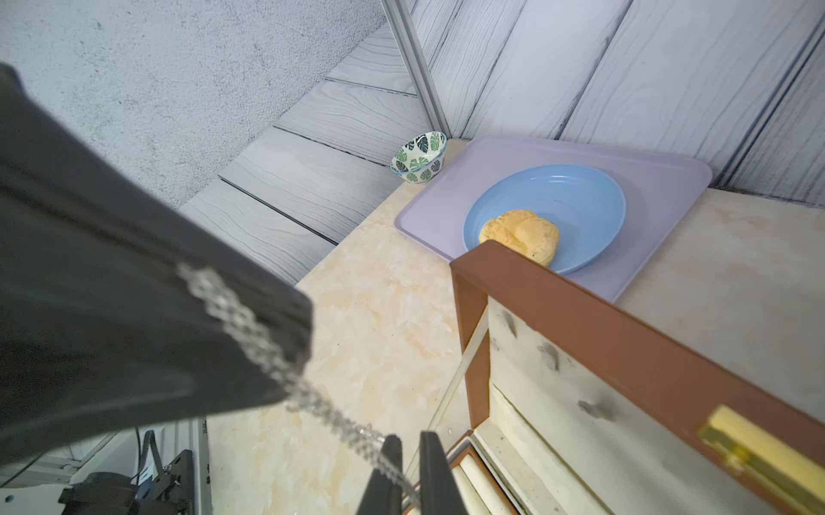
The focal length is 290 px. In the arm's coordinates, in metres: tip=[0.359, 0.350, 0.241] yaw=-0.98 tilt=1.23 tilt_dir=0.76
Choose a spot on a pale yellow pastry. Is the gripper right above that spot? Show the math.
Pale yellow pastry: pixel (520, 232)
Where the gripper would land: (519, 509)
Gap right in the picture ≈ 0.069 m
Gap up in the picture ≈ 0.250 m
Picture right, in the arm's axes = (cos(yaw), sin(yaw)) = (cos(-0.98), sin(-0.98)) = (0.557, -0.830)
Picture up, in the arm's axes = (-sin(yaw), cos(yaw)) = (0.830, 0.557)
Move = gap right × picture right + gap up × picture up = 0.069 × (0.557, -0.830) + 0.250 × (0.830, 0.557) = (0.246, 0.082) m
Target = tip + move = (0.359, 0.350) + (0.246, 0.082) = (0.605, 0.432) m
Distance to move = √(0.246² + 0.082²) = 0.259 m
Lined up (within 0.02 m)? 0.259 ≥ 0.02, so no
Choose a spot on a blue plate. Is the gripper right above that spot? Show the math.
Blue plate: pixel (581, 192)
Where the gripper would land: (519, 509)
Gap right in the picture ≈ 0.158 m
Gap up in the picture ≈ 0.312 m
Picture right, in the arm's axes = (cos(yaw), sin(yaw)) = (cos(-0.98), sin(-0.98)) = (0.557, -0.830)
Picture up, in the arm's axes = (-sin(yaw), cos(yaw)) = (0.830, 0.557)
Move = gap right × picture right + gap up × picture up = 0.158 × (0.557, -0.830) + 0.312 × (0.830, 0.557) = (0.347, 0.043) m
Target = tip + move = (0.359, 0.350) + (0.347, 0.043) = (0.706, 0.393) m
Distance to move = √(0.347² + 0.043²) = 0.350 m
Lined up (within 0.02 m)? 0.350 ≥ 0.02, so no
